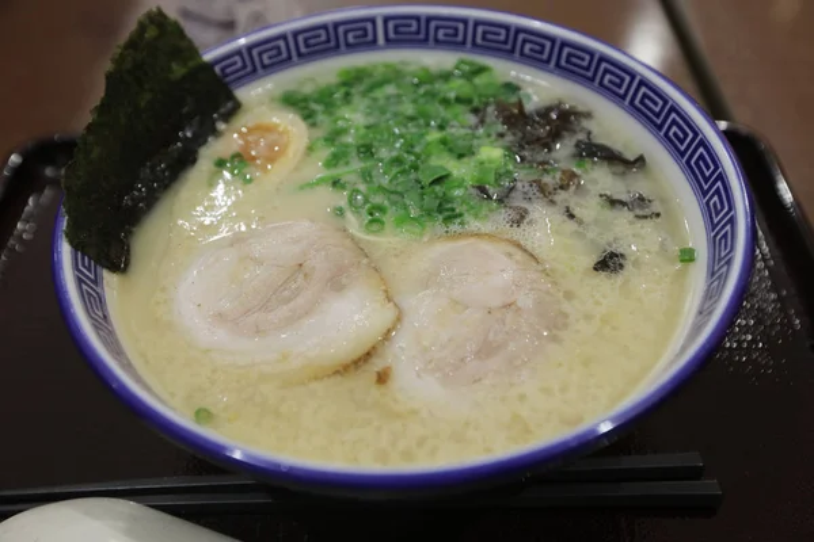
Is point (124, 297) at a shallower depth than point (527, 42)? Reply YES or NO.
YES
Is the nori seaweed sheet in excess of 5 in from the lens? Reply YES or NO.
YES
Is point (360, 91) less than 7 in out from the lens? Reply YES or NO.
NO
